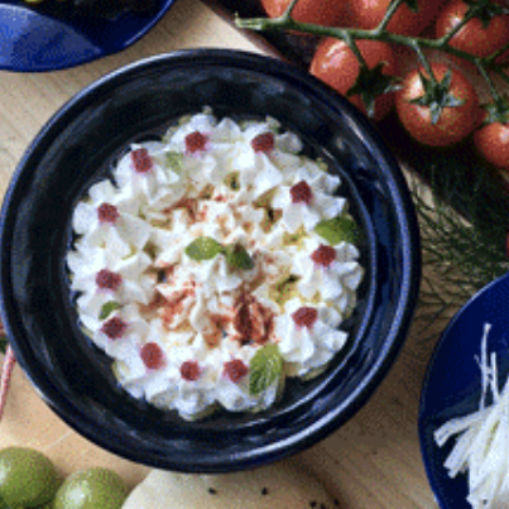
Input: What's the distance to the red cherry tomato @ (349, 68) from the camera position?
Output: 53.6 cm
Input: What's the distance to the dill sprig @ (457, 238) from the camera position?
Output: 55.7 cm
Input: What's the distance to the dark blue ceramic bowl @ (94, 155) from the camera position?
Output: 53.6 cm
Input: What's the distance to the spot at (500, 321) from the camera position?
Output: 52.1 cm
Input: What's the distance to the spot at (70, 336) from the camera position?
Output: 53.1 cm
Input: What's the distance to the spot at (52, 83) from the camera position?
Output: 57.1 cm
